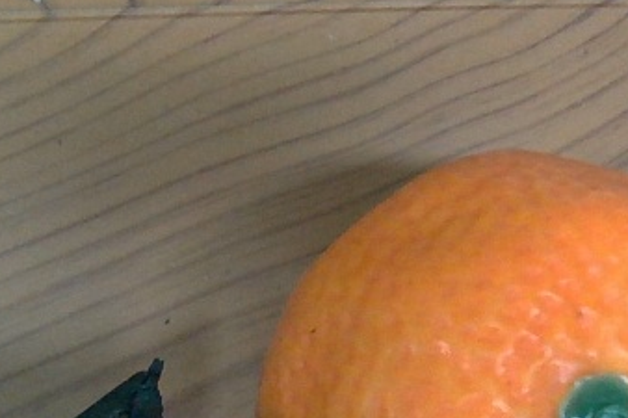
**After a top-bottom mirror of this image, would the part of the wooden board near column 75, row 175 sit in the left or right half?**
Left

**Is the orange near column 521, row 294 most distant from the left or right edge of the photo?**
Left

